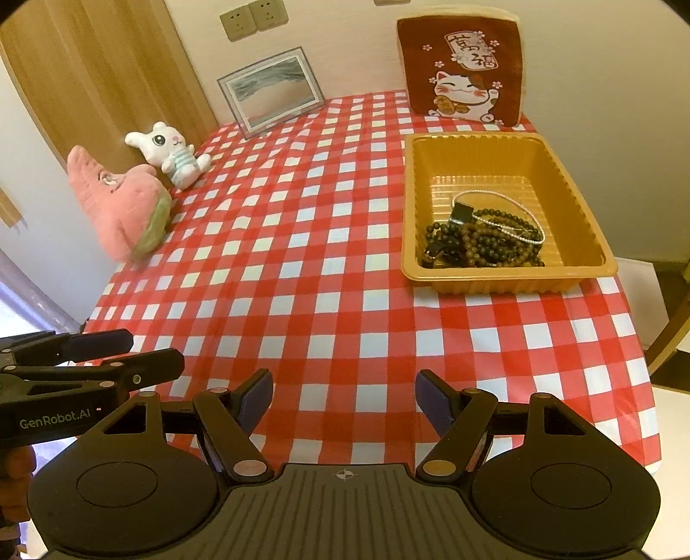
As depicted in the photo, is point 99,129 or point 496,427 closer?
point 496,427

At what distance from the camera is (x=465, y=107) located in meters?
0.511

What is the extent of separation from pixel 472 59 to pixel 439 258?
16.92 inches

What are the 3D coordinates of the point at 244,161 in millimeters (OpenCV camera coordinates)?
(-215, -291, 620)

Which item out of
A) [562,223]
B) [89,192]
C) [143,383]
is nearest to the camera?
[143,383]

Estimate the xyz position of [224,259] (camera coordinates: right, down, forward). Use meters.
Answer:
(-0.177, -0.056, 0.444)

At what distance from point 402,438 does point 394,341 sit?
0.096 m

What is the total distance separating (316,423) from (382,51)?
79.4 centimetres

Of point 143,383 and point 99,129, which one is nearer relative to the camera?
point 143,383

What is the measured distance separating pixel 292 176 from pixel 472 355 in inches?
16.63

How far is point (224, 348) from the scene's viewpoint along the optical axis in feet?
1.135

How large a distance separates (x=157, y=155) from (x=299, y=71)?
0.383 meters

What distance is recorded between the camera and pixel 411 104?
1.861 feet

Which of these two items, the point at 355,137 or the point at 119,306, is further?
the point at 355,137

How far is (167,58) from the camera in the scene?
552 millimetres

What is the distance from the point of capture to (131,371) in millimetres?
135

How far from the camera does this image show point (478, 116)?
20.09 inches

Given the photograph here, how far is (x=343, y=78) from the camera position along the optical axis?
0.682 metres

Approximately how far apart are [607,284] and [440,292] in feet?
0.672

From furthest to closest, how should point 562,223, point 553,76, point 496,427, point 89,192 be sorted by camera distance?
point 553,76 → point 89,192 → point 562,223 → point 496,427

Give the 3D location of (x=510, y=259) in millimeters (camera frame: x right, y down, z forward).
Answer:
(173, -40, 305)

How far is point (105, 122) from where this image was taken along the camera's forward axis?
0.431 meters

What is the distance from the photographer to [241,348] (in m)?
0.342
